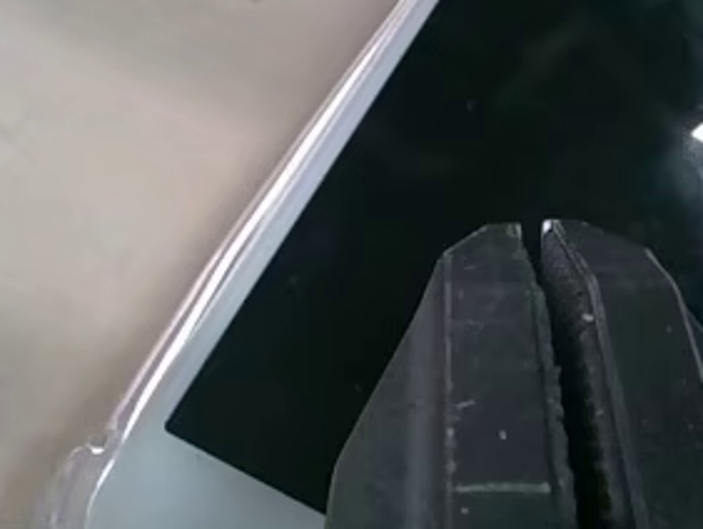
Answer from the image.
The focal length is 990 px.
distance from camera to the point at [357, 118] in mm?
120
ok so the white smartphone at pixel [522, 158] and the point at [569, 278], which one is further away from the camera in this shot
white smartphone at pixel [522, 158]
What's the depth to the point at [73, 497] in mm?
91
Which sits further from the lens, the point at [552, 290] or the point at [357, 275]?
point at [357, 275]
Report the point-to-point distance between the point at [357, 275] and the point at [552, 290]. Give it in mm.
28
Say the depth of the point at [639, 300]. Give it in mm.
75
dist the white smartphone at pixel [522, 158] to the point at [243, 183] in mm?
35
